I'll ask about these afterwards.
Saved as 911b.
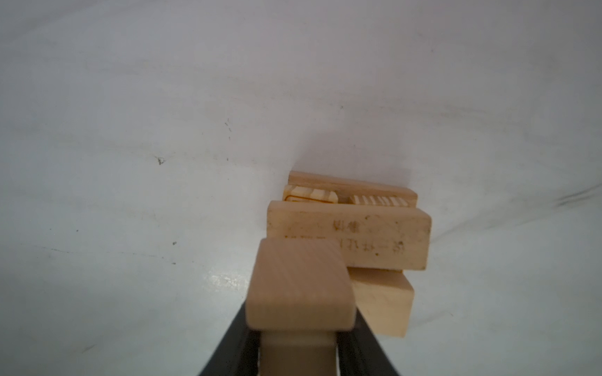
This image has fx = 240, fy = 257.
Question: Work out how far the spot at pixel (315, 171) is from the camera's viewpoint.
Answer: 14.8 cm

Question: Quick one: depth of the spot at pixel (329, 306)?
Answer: 6.6 cm

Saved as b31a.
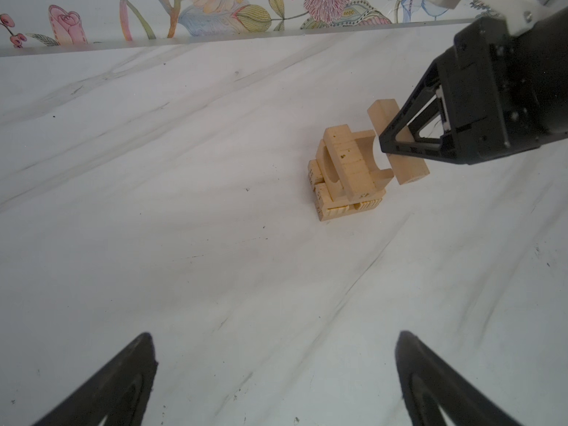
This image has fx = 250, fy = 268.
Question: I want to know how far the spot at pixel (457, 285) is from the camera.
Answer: 29.6 cm

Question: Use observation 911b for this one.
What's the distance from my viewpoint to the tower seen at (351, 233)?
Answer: 11.0 cm

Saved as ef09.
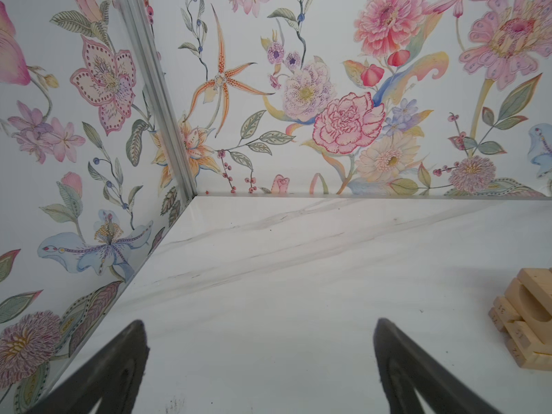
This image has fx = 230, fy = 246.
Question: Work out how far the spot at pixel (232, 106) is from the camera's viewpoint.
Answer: 56.3 cm

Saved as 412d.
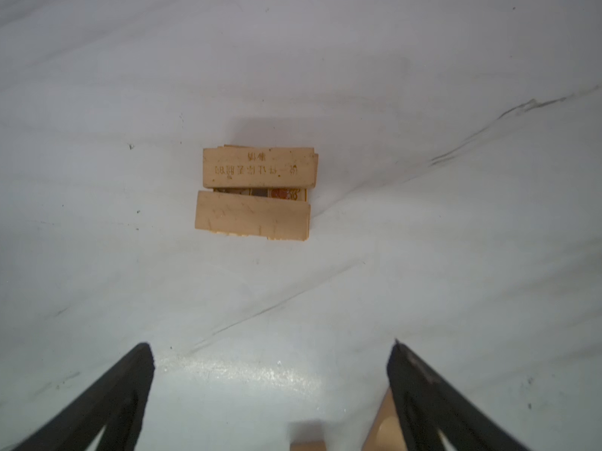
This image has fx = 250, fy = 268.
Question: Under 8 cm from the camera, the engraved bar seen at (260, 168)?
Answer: no

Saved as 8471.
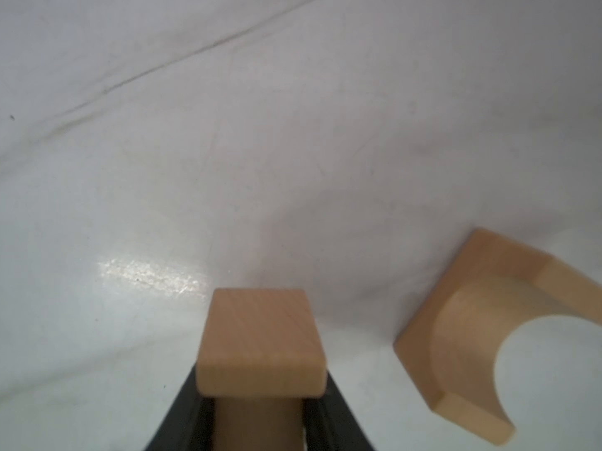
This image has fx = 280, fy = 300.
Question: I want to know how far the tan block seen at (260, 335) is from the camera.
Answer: 7.2 cm

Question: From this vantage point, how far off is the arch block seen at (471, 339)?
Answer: 12.1 cm

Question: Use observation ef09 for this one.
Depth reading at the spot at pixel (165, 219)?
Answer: 61.7 cm

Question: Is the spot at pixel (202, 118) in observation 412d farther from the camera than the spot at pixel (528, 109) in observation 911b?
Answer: yes

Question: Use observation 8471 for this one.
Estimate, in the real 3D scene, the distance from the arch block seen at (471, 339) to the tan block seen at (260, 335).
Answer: 9.0 cm

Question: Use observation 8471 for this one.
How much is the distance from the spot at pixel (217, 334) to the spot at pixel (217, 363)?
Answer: 0.8 cm

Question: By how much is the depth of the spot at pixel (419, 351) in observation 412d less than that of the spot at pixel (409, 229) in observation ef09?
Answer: 26.0 cm

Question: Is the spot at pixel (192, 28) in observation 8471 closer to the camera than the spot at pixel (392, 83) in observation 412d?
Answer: yes

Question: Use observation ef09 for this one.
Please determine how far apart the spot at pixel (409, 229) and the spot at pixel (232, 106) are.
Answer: 47.0 cm

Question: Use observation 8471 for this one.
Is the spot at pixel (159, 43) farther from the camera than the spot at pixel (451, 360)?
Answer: no

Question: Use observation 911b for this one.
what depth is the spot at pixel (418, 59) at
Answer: 13.3 cm

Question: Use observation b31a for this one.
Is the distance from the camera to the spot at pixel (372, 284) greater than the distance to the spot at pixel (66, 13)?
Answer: no

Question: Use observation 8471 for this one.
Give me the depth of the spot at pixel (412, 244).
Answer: 12.1 cm

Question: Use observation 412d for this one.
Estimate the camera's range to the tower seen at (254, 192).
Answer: 17.3 cm

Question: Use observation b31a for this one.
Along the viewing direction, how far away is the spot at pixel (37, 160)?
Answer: 30.3 cm

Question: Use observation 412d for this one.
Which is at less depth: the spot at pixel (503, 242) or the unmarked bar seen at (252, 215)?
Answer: the unmarked bar seen at (252, 215)

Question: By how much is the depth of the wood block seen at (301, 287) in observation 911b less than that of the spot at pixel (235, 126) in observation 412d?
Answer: 13.5 cm

